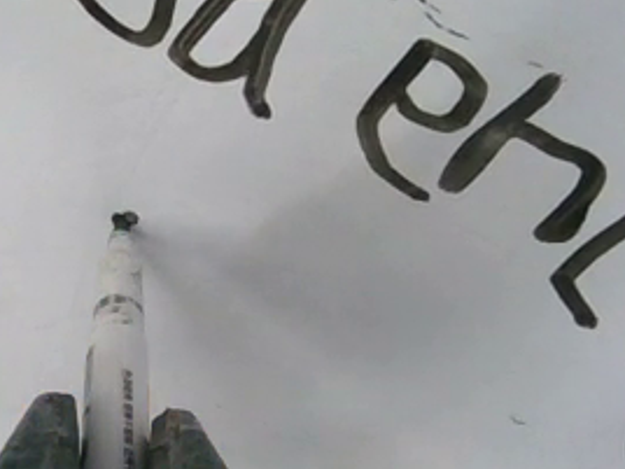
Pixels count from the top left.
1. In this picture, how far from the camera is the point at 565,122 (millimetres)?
148
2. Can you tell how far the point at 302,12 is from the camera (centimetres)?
14.6
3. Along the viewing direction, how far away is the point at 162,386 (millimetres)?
215
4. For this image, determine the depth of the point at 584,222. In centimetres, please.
15.9
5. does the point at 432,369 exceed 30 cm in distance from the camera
no
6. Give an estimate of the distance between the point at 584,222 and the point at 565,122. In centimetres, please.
1.8
